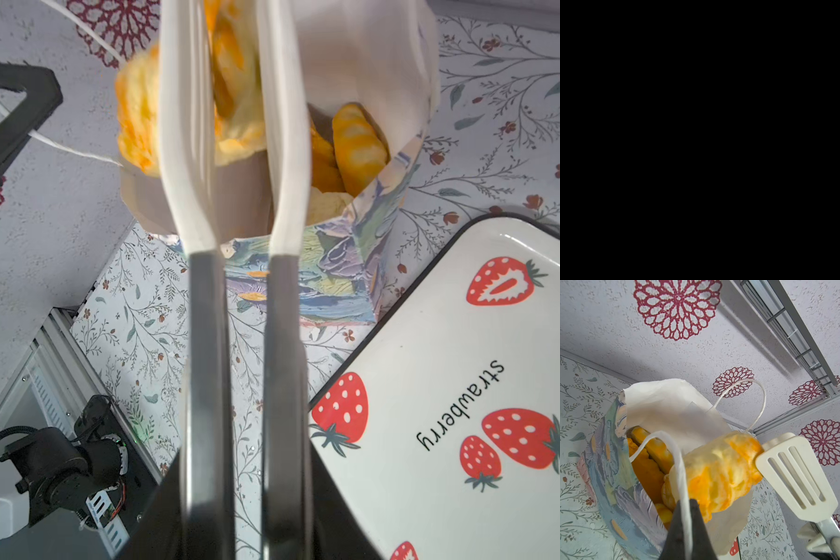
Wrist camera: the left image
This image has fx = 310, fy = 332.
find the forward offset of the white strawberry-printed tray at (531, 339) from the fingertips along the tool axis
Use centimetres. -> About 17.6 cm.
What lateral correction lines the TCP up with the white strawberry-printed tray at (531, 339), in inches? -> Right 10.8 in.
